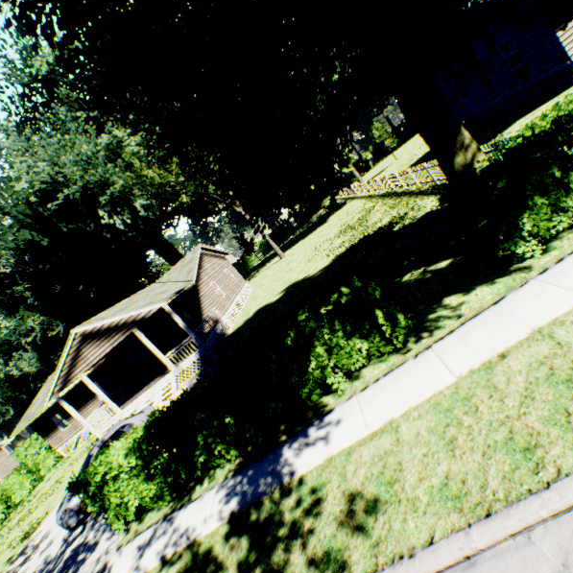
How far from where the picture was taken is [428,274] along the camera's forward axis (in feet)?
29.2

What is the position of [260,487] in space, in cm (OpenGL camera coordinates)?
(-53, -402, -628)

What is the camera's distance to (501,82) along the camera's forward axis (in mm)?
17110

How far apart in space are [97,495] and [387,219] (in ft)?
56.0

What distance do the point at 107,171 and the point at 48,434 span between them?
2453cm

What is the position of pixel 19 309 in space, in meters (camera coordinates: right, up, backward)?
(-33.33, -2.82, -37.75)

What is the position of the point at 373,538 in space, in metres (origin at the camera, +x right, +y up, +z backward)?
(1.10, -3.19, -4.00)

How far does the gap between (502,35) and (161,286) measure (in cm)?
2560

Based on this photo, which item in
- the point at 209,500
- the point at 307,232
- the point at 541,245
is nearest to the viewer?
the point at 541,245

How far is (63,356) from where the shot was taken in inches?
718

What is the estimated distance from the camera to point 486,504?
3492mm

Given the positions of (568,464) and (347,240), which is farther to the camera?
(347,240)

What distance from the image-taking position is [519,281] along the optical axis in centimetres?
593

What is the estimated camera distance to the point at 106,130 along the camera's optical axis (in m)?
36.7

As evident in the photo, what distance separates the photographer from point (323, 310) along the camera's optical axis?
6.82 meters

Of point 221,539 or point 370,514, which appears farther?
point 221,539

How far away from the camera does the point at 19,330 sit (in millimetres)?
34712

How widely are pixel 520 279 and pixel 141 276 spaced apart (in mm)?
51217

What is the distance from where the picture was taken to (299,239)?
138 ft

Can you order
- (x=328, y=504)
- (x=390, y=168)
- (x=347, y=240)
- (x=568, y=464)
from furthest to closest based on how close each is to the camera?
(x=390, y=168), (x=347, y=240), (x=328, y=504), (x=568, y=464)

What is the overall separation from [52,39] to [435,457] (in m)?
10.3

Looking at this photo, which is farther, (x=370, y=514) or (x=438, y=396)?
(x=438, y=396)

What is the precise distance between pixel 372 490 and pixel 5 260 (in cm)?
4779
